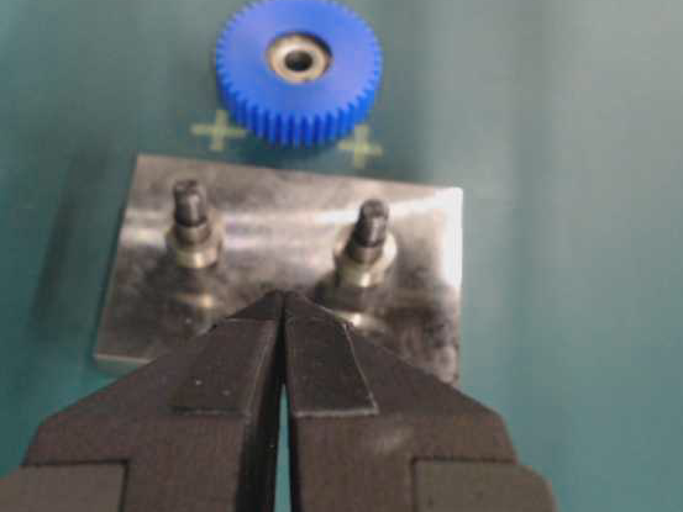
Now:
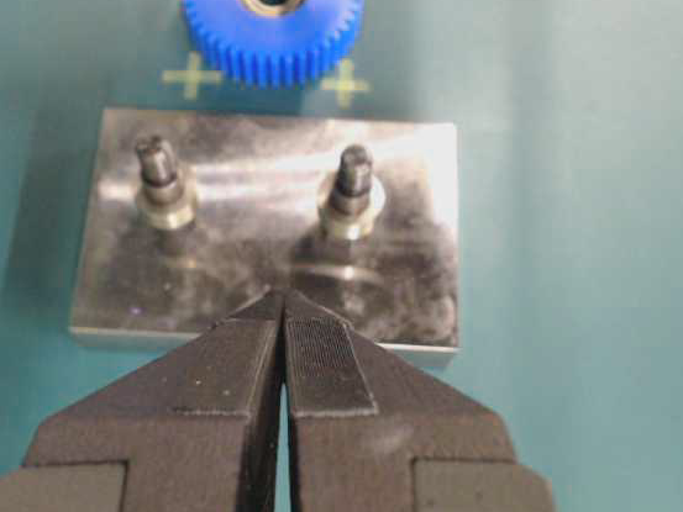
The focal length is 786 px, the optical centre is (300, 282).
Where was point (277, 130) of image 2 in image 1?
[297, 184]
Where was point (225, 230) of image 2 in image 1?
[245, 272]
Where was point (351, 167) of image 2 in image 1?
[369, 218]
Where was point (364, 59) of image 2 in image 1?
[379, 127]
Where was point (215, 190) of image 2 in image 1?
[237, 235]
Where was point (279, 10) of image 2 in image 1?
[303, 76]
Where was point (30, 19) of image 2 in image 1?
[71, 70]
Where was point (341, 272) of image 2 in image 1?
[351, 317]
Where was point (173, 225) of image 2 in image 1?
[198, 264]
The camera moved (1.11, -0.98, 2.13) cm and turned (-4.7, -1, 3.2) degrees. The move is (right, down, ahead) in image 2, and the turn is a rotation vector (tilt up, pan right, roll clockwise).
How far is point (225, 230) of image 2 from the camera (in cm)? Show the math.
Same point in image 1: (245, 272)
Lens distortion: small
With the camera's turn undone = (245, 272) rotated by (4.7, 1, -3.2) degrees = (256, 210)
Parallax in x = 256 - 225 = 31 px
Pixels from centre = 256 - 300 = -44 px
Depth = (focal length · move right - pixels from centre · move ahead) / parallax = (786 · 1.11 - (-44) · 2.13) / 31 = (872.46 - (-93.72)) / 31 = 966.18 / 31 = 31.2 cm
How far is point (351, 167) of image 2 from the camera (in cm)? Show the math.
Same point in image 1: (369, 218)
Lens distortion: small
With the camera's turn undone = (369, 218) rotated by (4.7, 1, -3.2) degrees = (378, 148)
Parallax in x = 378 - 351 = 27 px
Pixels from centre = 378 - 300 = 78 px
Depth = (focal length · move right - pixels from centre · move ahead) / parallax = (786 · 1.11 - 78 · 2.13) / 27 = (872.46 - 166.14) / 27 = 706.32 / 27 = 26.2 cm
